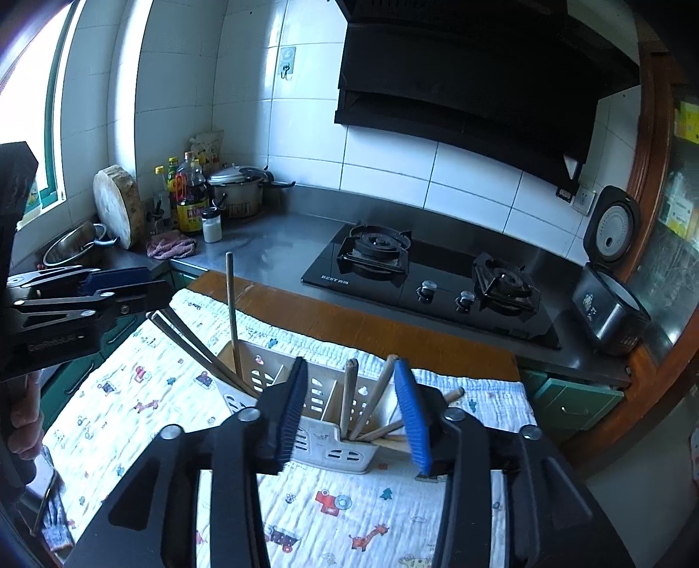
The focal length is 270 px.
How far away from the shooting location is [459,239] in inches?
36.87

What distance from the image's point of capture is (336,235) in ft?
2.938

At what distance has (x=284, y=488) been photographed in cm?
27.1

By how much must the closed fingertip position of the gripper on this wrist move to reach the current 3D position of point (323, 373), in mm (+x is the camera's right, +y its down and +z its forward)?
(-28, 45, 150)

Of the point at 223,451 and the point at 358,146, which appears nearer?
the point at 223,451

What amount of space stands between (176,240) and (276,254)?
34.9cm

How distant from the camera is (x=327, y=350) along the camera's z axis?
47.7cm

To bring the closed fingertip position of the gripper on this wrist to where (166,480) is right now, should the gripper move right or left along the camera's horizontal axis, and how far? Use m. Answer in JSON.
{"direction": "left", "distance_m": 0.050}

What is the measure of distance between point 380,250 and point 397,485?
2.013 ft

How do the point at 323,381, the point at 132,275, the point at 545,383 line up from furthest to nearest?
1. the point at 545,383
2. the point at 323,381
3. the point at 132,275

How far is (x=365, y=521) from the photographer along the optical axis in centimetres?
24.5

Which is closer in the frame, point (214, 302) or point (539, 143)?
point (214, 302)

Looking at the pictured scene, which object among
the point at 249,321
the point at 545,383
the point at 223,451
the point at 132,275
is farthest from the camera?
the point at 545,383

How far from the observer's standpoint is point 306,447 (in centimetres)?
27.0

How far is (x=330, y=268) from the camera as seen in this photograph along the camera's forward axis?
734 millimetres

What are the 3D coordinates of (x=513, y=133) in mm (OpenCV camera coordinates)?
(545, -541, 640)

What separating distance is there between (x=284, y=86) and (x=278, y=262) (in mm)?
726

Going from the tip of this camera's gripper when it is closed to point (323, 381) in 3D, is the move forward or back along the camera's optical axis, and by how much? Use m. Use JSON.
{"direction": "forward", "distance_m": 0.158}

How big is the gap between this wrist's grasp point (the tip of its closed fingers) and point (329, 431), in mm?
136

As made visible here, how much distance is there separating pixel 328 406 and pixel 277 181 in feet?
3.306

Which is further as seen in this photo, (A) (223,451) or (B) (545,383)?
(B) (545,383)

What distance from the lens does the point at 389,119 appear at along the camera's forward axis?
740mm

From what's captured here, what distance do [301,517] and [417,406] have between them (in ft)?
0.931

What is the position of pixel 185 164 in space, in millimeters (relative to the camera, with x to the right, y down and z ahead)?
(-550, -451, 706)

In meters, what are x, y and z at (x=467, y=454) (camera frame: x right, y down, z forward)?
(0.034, 0.045, 0.062)

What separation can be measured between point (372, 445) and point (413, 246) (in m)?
0.785

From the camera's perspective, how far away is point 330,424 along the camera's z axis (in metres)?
0.221
